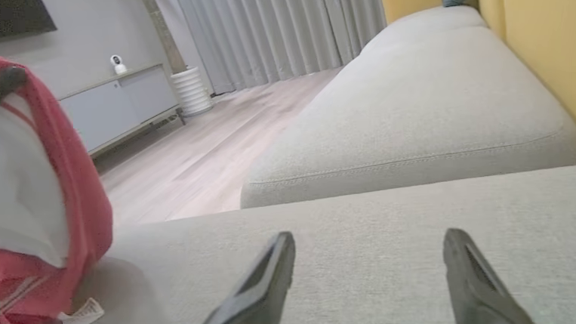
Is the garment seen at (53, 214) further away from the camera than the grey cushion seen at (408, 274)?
Yes.
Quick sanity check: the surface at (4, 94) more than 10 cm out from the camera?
Yes.
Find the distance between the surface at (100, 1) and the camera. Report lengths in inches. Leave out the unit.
128.6
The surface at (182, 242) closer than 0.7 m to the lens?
Yes.
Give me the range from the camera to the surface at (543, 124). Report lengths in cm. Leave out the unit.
47.9
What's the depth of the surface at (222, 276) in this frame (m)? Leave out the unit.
0.314
